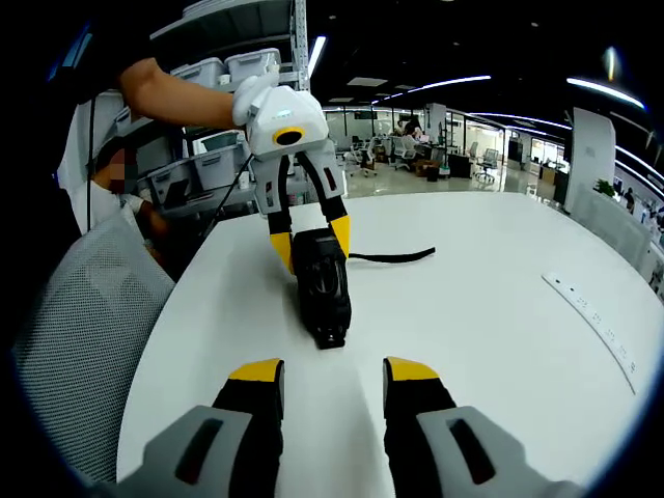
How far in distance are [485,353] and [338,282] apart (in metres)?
0.16

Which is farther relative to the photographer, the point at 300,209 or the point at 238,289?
the point at 300,209

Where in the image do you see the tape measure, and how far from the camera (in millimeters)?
[323, 285], 184 millimeters

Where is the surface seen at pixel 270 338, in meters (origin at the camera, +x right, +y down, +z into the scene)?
(-0.066, 0.083, 0.202)

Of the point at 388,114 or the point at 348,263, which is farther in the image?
the point at 388,114

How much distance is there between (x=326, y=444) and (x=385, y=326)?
0.419ft

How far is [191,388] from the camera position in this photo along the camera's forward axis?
5.65 inches

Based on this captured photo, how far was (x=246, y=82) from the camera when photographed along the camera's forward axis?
138mm

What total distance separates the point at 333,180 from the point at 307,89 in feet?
2.72

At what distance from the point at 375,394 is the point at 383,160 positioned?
5.49 meters

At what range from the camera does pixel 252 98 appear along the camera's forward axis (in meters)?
0.15

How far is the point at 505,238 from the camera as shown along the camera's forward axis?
1.139 feet

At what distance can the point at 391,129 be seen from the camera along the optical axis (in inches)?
203.52

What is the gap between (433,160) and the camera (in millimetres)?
4124

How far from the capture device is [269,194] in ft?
0.71

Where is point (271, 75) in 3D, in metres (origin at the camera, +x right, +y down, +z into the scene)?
(-0.059, -0.165, 0.143)

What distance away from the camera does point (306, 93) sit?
16.3 cm

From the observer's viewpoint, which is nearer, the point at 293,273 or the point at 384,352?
the point at 384,352
